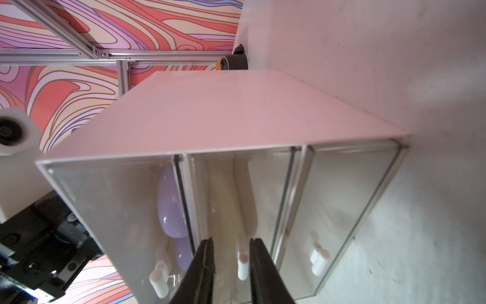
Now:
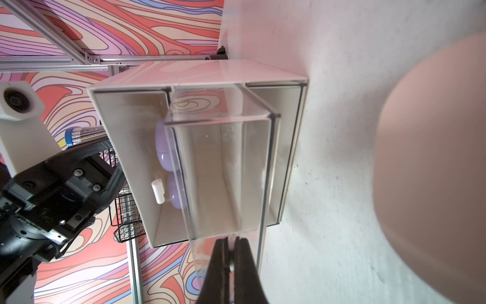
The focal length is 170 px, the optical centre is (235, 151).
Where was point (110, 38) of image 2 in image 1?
[119, 31]
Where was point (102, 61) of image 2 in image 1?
[110, 56]
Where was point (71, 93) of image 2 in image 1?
[79, 88]
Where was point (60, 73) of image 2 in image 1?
[68, 68]
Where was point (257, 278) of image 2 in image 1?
on the gripper
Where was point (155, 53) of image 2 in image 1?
[166, 48]
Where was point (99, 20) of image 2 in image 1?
[106, 12]
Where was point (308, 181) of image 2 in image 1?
[377, 274]
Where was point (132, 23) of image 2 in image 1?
[141, 16]
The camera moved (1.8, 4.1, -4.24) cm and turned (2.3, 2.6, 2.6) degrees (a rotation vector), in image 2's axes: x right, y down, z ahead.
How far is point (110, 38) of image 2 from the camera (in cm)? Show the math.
In image 1: (119, 31)
Lens distortion: small, but non-square pixels can throw off triangulation
Depth ~ 50.8 cm
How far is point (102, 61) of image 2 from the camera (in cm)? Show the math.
In image 1: (110, 56)
Lens distortion: small, but non-square pixels can throw off triangulation
Depth ~ 57.4 cm
